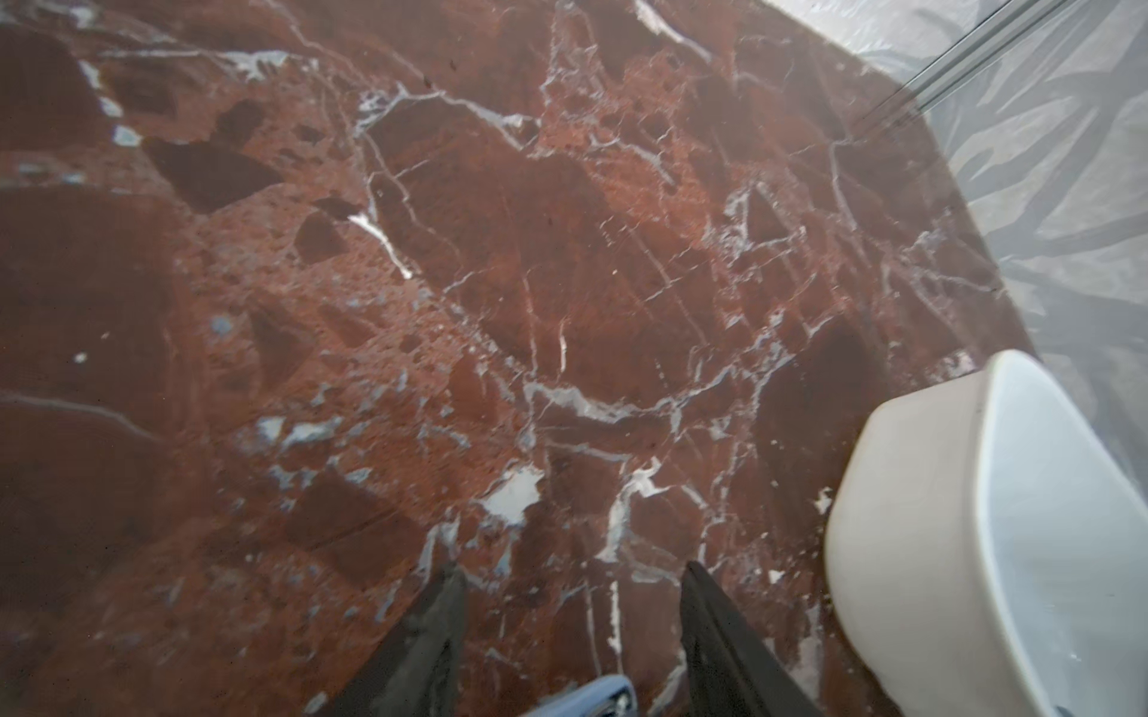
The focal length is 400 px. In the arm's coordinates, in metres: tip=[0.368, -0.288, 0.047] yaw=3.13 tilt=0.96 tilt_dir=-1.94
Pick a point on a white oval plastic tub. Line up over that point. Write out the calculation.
White oval plastic tub: at (986, 536)
Spot straight below the gripper: (515, 578)
Error right in the image ≈ 0.133 m
Error up in the image ≈ 0.010 m
Image right, in the arm's axes = (cos(yaw), sin(yaw)) = (cos(3.13), sin(3.13)) = (-1.000, 0.012)
Image up, in the arm's axes = (-sin(yaw), cos(yaw)) = (-0.012, -1.000)
Move = error right * image right + error up * image up = 0.133 * (-1.000, 0.012) + 0.010 * (-0.012, -1.000) = (-0.133, -0.008) m
Target = tip + move = (0.368, -0.288) + (-0.133, -0.008) = (0.235, -0.296) m
Distance to move = sqrt((-0.133)^2 + (-0.008)^2) = 0.133 m
Lined up already (within 0.02 m)? 0.133 >= 0.02, so no
